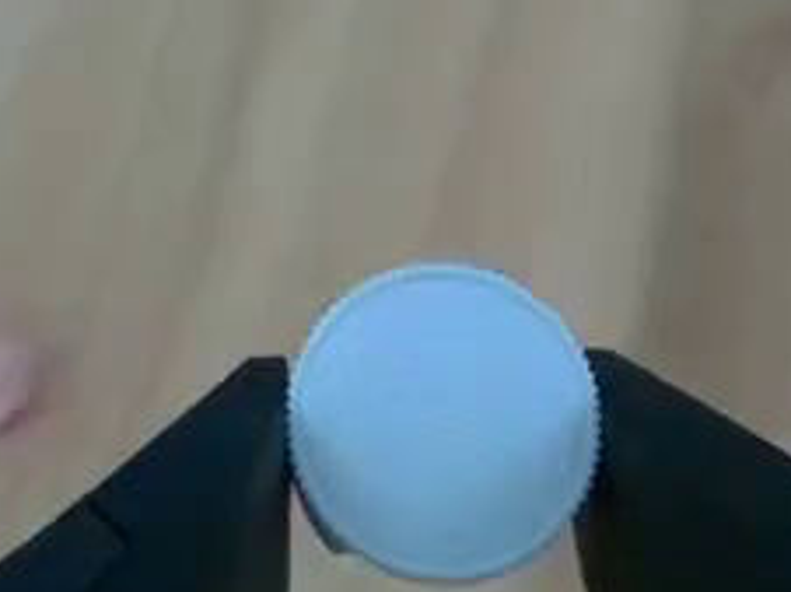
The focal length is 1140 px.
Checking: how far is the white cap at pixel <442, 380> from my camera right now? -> I'd estimate 9.4 cm.
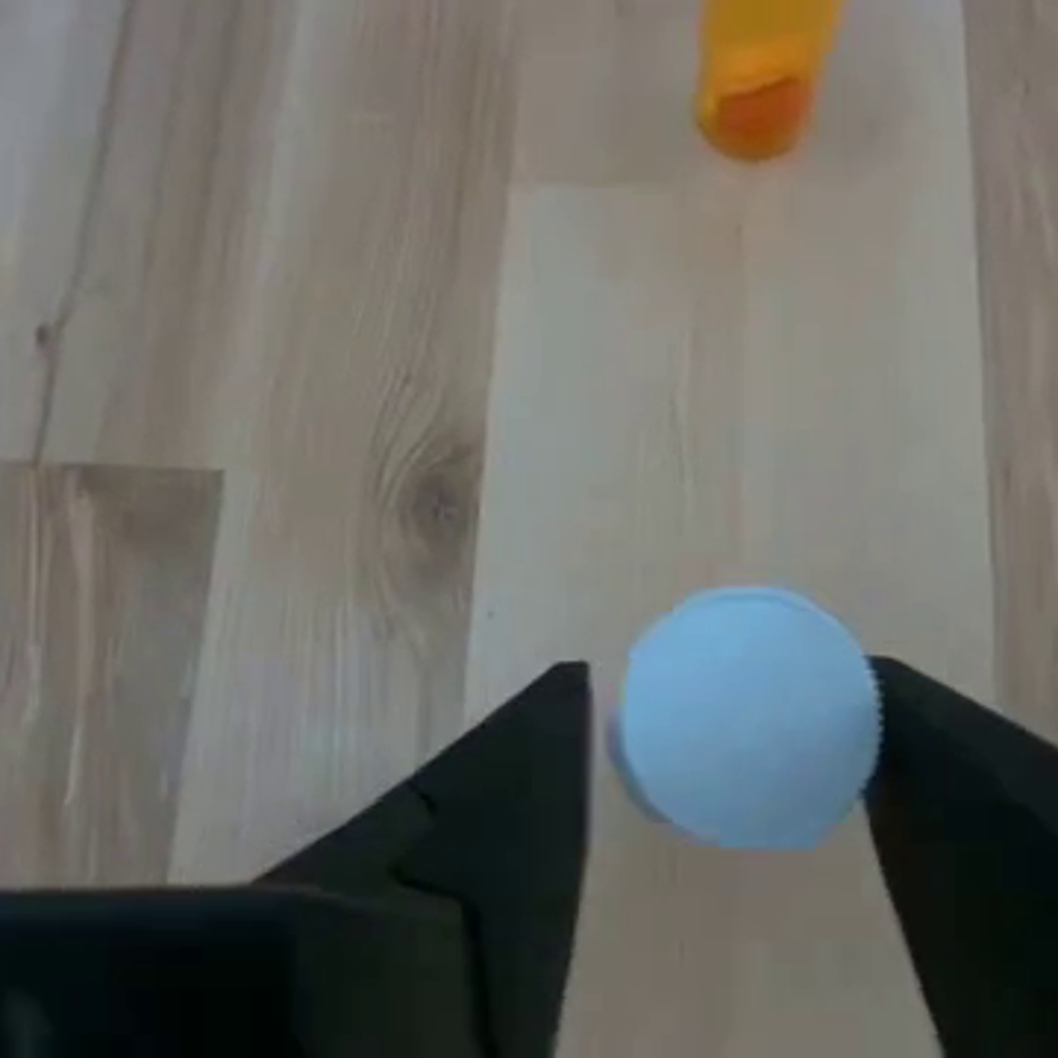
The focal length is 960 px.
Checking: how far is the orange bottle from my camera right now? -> I'd estimate 15.8 cm.
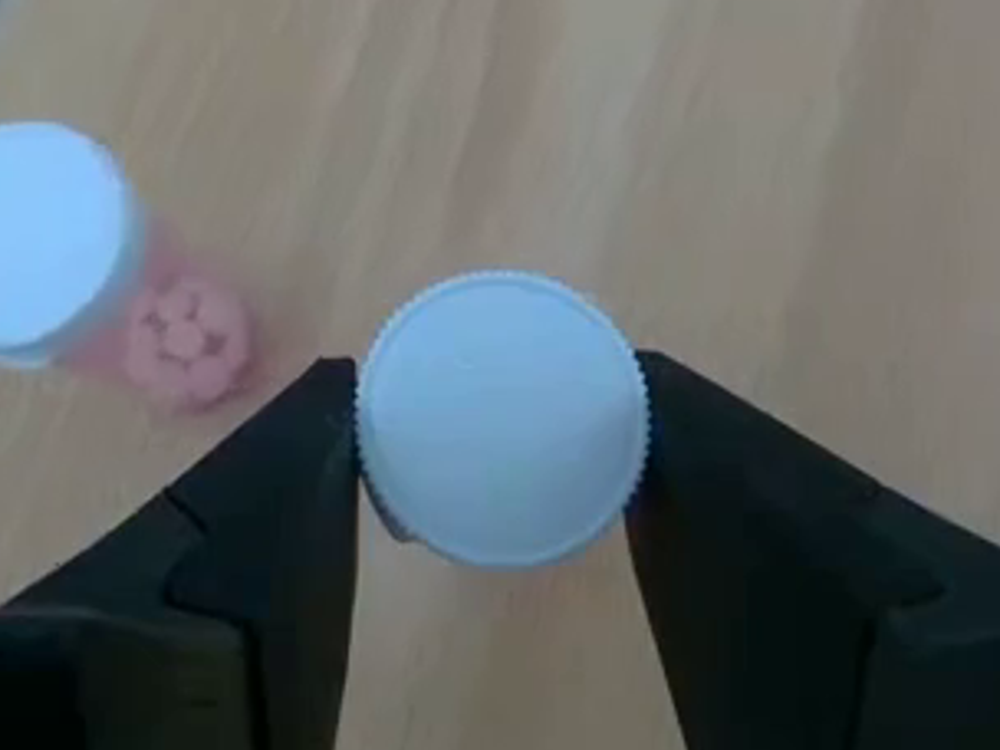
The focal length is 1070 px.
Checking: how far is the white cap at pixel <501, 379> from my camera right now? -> I'd estimate 9.3 cm.
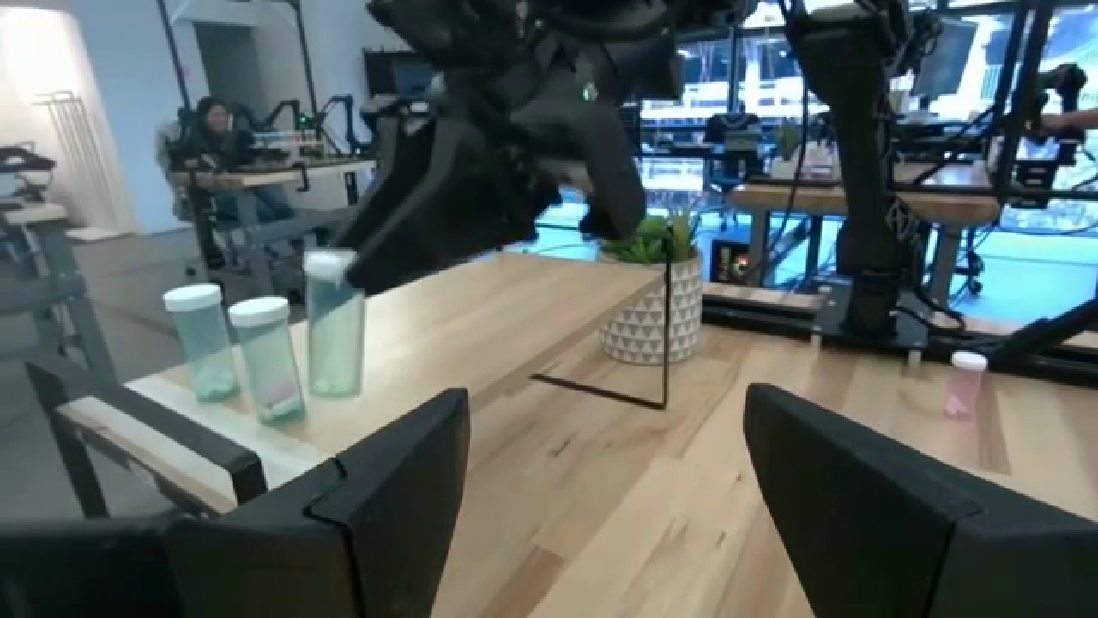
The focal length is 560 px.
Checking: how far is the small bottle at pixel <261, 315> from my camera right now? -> I'd estimate 26.8 cm.
